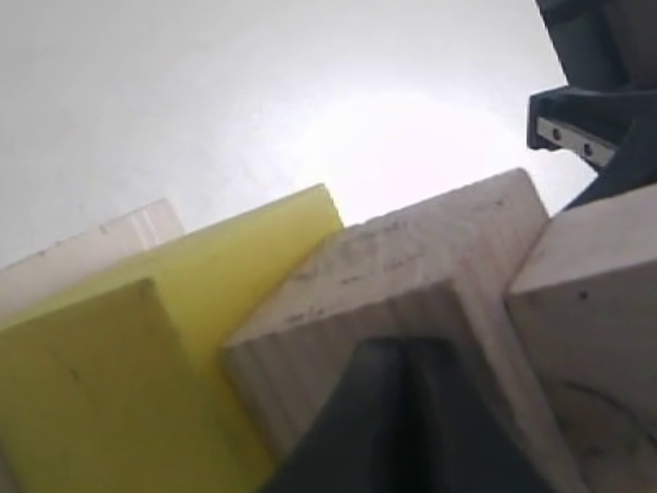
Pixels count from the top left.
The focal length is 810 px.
The depth of the point at 157,437 is 15 centimetres.
The camera is separated from the point at 22,131 by 30 centimetres.
Depth-wise, of the point at 71,490 and the point at 461,234, the nearer is the point at 461,234.
Comparing the point at 111,391 and the point at 567,396, the smaller distance from the camera belongs to the point at 567,396.
The z-distance from the camera to the point at 502,266 is 13 centimetres.
